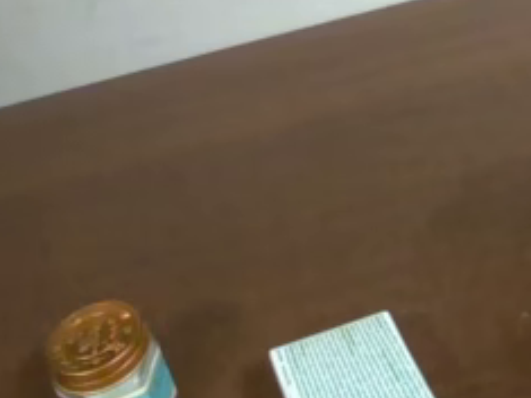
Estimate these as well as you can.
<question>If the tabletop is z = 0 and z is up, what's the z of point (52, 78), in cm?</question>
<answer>Relative to the tabletop, the height of point (52, 78) is 1.5 cm.</answer>
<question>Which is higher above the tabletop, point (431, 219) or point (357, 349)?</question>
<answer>The one that's higher is point (357, 349).</answer>
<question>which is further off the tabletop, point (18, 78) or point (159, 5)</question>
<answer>The one that's higher is point (159, 5).</answer>
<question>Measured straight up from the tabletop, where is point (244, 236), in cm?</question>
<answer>Point (244, 236) is 0.0 cm above the tabletop.</answer>
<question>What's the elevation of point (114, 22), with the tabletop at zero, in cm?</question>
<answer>Point (114, 22) is 5.0 cm above the tabletop.</answer>
